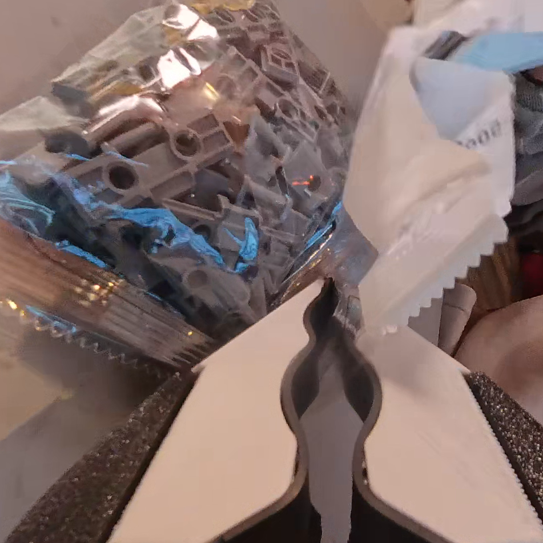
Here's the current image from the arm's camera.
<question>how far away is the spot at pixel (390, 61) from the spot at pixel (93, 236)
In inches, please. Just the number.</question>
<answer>3.1</answer>
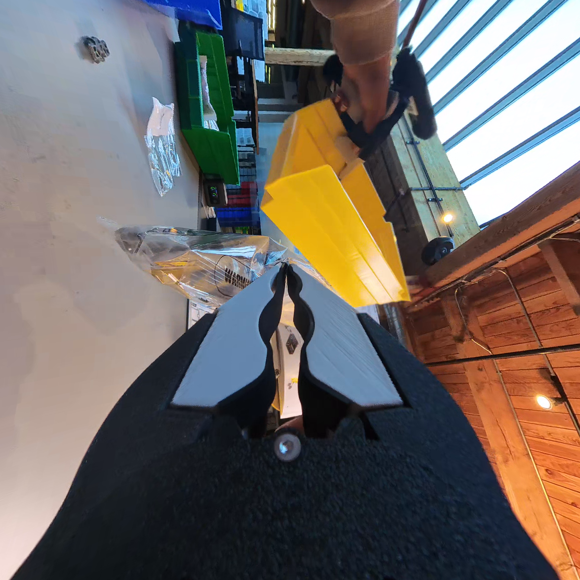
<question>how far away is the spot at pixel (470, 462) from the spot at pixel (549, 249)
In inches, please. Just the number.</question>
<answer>112.9</answer>
